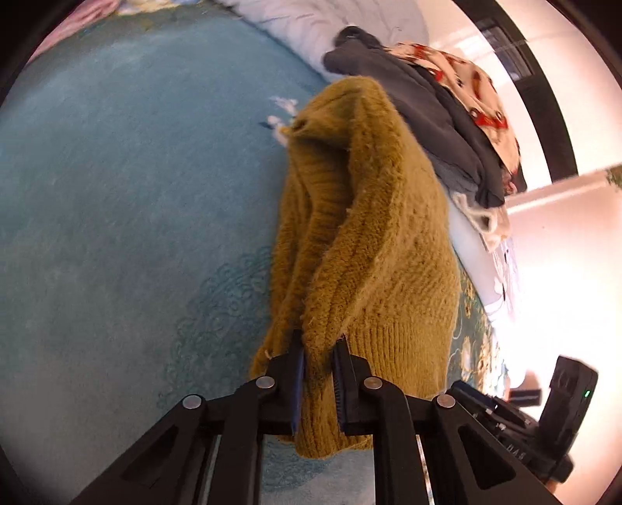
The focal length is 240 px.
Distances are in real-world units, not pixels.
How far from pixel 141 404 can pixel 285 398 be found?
95 mm

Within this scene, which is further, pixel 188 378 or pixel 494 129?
pixel 494 129

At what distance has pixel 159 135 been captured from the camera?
4.94 inches

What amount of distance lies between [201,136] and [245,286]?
12.2 cm

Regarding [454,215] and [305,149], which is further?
[454,215]

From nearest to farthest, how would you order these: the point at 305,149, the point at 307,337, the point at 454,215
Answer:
the point at 307,337 < the point at 305,149 < the point at 454,215

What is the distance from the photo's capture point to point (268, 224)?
17.3 cm

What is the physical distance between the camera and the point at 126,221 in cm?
10.8

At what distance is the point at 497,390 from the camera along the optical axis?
1.796ft

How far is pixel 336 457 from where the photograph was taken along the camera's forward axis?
0.517ft

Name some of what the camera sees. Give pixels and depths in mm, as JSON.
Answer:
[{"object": "mustard sweater", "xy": [365, 248], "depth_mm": 110}, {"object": "teal bedspread", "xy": [128, 175], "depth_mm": 110}]

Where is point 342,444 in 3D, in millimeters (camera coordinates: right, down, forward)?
(16, 98, 110)

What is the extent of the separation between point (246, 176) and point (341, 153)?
0.076m

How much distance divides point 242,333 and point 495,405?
26.3cm

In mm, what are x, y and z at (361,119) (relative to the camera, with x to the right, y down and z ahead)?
(26, -85, 111)

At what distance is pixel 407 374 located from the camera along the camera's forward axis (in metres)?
0.156

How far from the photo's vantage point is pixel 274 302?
0.158 meters

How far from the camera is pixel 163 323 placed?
113 mm
